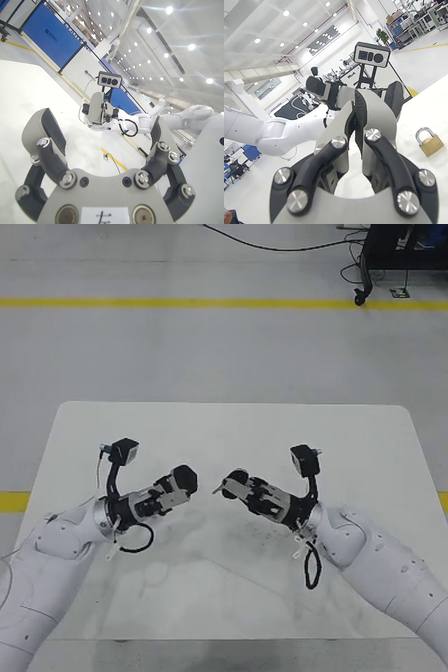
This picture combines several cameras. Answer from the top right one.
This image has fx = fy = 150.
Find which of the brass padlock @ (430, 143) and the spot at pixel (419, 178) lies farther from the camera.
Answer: the brass padlock @ (430, 143)
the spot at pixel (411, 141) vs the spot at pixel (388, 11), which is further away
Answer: the spot at pixel (388, 11)
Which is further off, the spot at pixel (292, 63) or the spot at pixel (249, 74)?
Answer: the spot at pixel (292, 63)
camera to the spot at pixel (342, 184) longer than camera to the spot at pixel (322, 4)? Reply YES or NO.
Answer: NO
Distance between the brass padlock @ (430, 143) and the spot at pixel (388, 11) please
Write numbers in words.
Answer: five hundred nine centimetres
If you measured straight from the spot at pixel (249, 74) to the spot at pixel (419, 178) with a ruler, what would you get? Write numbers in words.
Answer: six hundred twenty-three centimetres
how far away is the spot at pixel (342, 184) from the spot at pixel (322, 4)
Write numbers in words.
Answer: six hundred one centimetres
